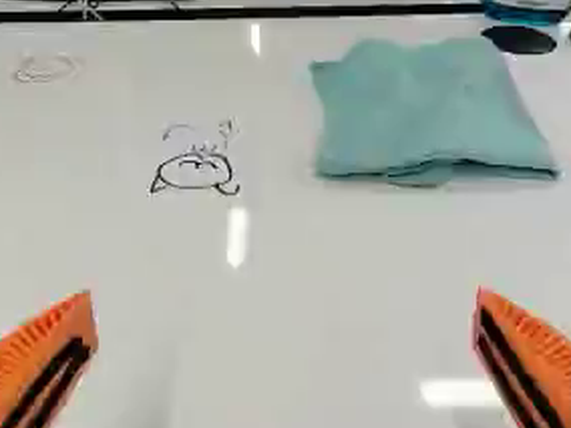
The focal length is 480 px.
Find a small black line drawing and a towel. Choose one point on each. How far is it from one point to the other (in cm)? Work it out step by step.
Small black line drawing: pixel (196, 169), depth ≈ 39.3 cm
Towel: pixel (425, 111), depth ≈ 41.8 cm
Difference in the image plane ≈ 20.2 cm
Depth difference = 41.8 − 39.3 = 2.5 cm
Total distance = √(difference in the image plane² + depth difference²) = √(20.2² + 2.5²) = 20.4 cm
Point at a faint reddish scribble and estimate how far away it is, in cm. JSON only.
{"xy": [47, 71], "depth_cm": 54.1}
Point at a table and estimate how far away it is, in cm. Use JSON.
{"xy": [17, 282], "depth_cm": 30.0}
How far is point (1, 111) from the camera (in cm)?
47.2
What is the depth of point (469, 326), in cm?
27.7
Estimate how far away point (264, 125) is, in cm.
44.9
